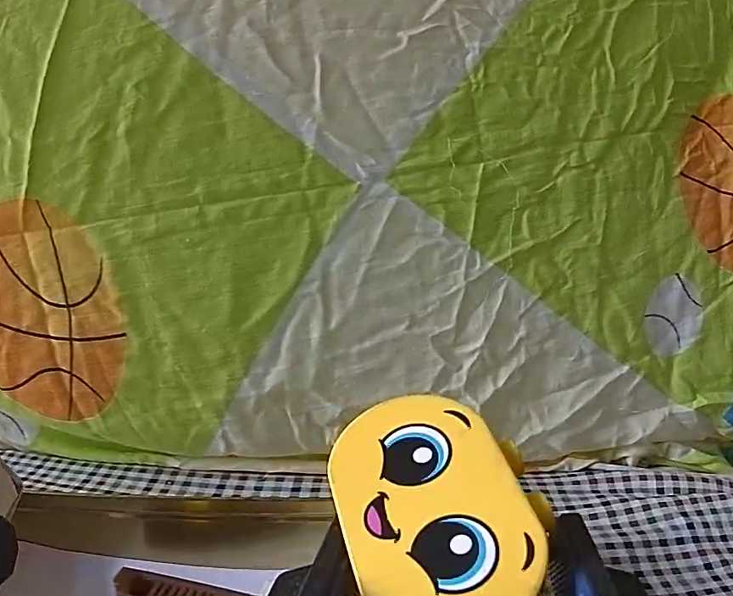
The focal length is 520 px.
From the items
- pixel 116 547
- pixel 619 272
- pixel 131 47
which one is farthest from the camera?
pixel 619 272

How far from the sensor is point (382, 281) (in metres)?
0.349

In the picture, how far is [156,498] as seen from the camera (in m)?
0.247

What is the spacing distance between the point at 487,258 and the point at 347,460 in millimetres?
263

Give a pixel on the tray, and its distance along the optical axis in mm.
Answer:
(212, 512), 250 mm

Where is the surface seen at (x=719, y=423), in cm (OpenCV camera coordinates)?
(31.7, 10.4, 38.3)

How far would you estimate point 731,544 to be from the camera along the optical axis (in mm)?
267

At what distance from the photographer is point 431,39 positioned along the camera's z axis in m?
0.331

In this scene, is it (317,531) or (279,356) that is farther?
(279,356)

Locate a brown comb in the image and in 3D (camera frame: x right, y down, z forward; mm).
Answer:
[178,593], at (-97, 135, 210)

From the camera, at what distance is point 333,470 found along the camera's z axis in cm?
11.3

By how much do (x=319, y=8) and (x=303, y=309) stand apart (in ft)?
0.685

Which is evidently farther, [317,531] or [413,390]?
[413,390]

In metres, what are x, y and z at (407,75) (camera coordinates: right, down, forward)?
(0.022, -0.152, 0.333)

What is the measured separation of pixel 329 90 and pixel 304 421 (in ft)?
0.748

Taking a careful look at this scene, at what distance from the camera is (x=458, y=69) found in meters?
0.336

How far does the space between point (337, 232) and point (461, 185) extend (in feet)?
0.291

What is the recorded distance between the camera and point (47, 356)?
327 mm

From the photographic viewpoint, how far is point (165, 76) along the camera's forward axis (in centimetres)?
31.4
